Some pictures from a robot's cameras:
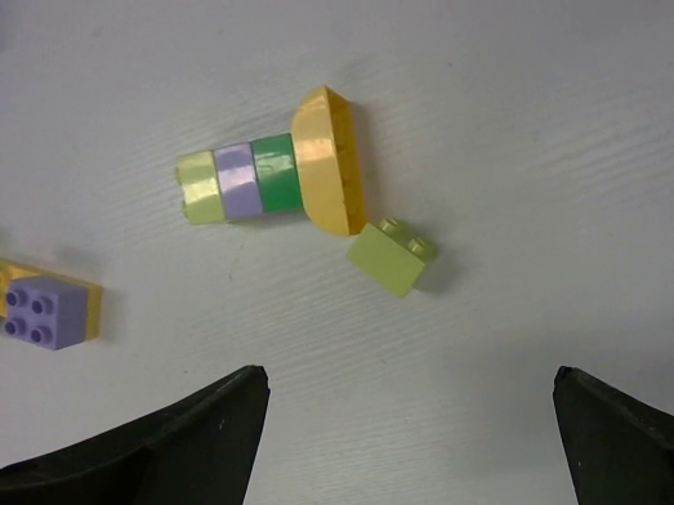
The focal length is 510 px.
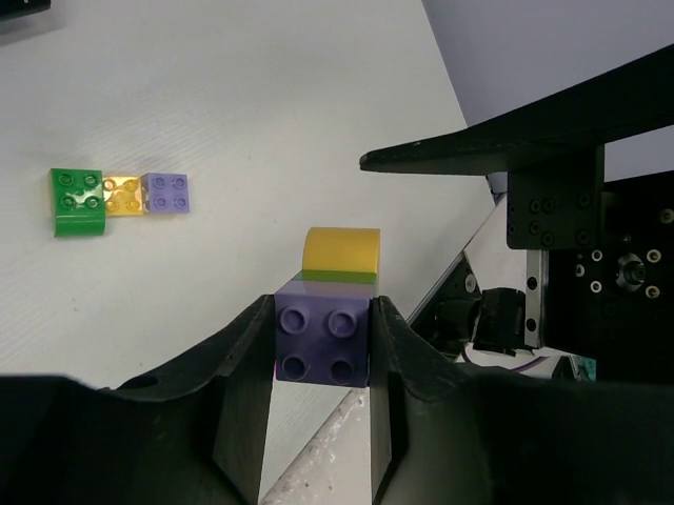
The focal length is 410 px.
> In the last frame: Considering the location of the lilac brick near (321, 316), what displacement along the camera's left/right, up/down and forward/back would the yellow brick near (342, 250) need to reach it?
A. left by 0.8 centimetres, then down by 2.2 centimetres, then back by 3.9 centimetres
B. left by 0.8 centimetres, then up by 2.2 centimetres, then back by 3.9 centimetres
A
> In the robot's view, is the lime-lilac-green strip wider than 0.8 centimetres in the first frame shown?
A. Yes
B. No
A
